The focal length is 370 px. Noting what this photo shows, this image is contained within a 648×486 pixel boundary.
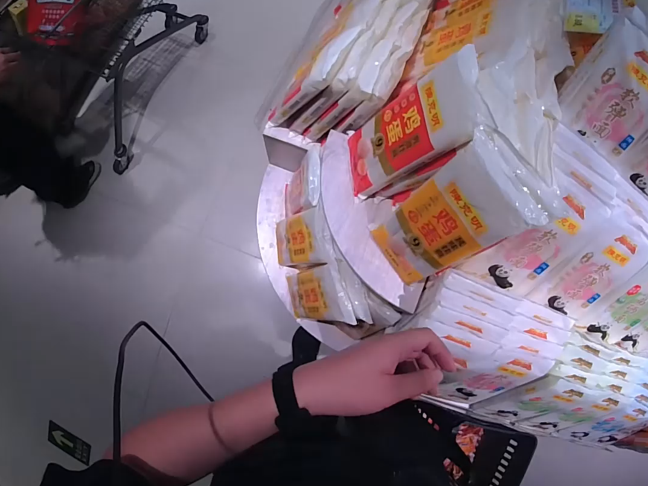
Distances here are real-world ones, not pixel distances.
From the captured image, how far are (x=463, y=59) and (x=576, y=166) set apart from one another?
0.685ft

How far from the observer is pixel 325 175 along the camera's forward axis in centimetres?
63.2

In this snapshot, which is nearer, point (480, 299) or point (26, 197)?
point (480, 299)

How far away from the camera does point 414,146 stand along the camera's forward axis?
0.481 meters

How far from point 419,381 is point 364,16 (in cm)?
58.1

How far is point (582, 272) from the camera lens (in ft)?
1.616

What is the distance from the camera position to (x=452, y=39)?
527 mm

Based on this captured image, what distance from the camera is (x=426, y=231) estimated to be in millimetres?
500

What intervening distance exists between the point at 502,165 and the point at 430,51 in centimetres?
32.6

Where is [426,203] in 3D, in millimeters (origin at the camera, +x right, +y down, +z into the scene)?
(135, -53, 479)

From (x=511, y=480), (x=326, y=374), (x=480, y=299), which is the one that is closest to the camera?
(x=326, y=374)

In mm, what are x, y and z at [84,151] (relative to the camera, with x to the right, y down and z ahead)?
(-1131, -456, 1455)

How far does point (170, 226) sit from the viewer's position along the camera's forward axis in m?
1.551

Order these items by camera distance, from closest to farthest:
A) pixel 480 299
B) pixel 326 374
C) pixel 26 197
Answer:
1. pixel 326 374
2. pixel 480 299
3. pixel 26 197

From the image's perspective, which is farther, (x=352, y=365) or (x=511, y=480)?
(x=511, y=480)

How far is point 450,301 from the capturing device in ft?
1.682

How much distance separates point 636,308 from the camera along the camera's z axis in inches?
19.46

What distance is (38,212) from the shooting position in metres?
1.412

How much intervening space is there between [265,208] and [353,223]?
0.416m

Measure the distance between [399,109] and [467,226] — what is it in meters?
0.193

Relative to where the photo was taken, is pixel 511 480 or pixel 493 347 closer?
pixel 493 347

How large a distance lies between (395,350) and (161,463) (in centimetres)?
27.1

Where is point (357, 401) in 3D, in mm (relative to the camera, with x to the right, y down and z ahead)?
(30, 146, 321)
